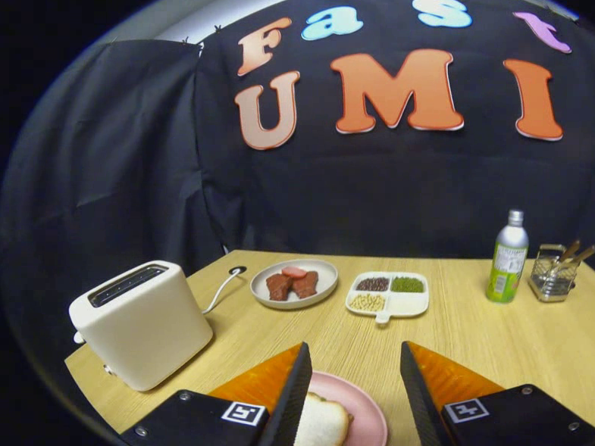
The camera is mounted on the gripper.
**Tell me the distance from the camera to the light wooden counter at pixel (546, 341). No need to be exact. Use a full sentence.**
Measured from the camera, the light wooden counter at pixel (546, 341) is 193 mm away.

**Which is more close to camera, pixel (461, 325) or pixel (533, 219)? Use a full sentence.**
Of pixel (461, 325) and pixel (533, 219), the lower depth value goes to pixel (461, 325).

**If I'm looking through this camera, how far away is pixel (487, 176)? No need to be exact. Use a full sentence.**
The distance from the camera to pixel (487, 176) is 518 mm.

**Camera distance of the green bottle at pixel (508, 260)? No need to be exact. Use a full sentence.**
The range from the camera to the green bottle at pixel (508, 260) is 307 mm.

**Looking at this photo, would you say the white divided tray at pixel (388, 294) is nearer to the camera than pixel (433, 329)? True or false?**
false

